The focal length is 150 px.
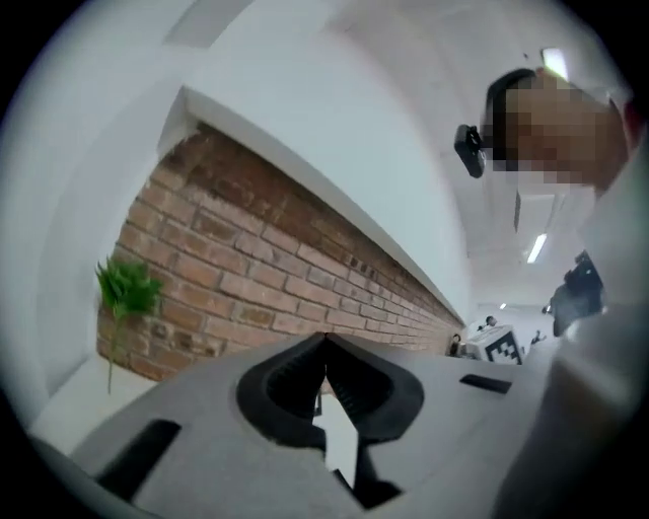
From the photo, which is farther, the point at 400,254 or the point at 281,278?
the point at 400,254

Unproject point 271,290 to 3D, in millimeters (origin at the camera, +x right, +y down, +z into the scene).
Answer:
(-150, 89, 427)

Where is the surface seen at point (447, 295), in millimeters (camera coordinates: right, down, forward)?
(1083, 312, 1098)

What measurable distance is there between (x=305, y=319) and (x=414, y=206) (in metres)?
0.723

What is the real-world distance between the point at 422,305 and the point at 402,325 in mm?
357

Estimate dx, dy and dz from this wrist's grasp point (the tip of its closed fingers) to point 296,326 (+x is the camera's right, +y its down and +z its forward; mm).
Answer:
(-93, 164, 356)

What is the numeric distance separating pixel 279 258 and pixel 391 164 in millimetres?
610

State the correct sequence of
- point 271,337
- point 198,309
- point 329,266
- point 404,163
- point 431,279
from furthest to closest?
1. point 431,279
2. point 404,163
3. point 329,266
4. point 271,337
5. point 198,309

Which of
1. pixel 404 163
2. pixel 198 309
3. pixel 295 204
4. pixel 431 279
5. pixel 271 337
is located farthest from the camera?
pixel 431 279

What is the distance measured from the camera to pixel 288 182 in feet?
1.514

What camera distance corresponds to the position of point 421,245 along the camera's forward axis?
2.326 feet

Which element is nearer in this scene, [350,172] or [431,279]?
[350,172]

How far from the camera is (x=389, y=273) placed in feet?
2.580

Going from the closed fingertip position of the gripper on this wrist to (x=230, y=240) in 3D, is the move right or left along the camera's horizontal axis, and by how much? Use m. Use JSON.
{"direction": "left", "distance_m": 0.251}

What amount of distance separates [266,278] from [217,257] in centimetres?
14.2

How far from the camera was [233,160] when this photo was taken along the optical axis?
1.182 feet

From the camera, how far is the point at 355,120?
44.5 cm

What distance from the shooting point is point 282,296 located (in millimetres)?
445

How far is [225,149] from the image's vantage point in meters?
0.343

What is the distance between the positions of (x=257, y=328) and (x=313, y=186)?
444 mm

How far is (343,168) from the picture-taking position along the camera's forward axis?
400 mm

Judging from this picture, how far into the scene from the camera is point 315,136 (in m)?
0.341

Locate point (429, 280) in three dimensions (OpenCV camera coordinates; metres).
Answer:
(0.663, 0.129, 0.838)

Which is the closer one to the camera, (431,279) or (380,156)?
(380,156)

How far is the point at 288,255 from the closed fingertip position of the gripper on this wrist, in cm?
37.6

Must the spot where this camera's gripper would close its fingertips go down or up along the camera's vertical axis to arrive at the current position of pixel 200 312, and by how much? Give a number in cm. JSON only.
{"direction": "down", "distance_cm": 7.9}

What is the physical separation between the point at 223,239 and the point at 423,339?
1574 millimetres
